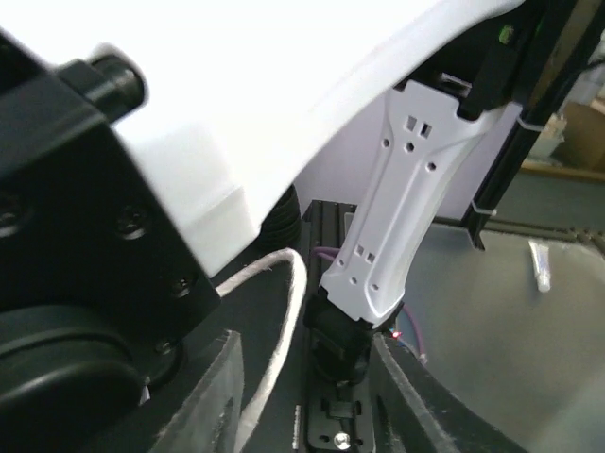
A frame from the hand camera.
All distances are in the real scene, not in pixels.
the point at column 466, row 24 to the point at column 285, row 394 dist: 15in
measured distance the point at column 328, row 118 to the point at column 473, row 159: 22in
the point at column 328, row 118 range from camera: 4in
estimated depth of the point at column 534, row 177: 95in
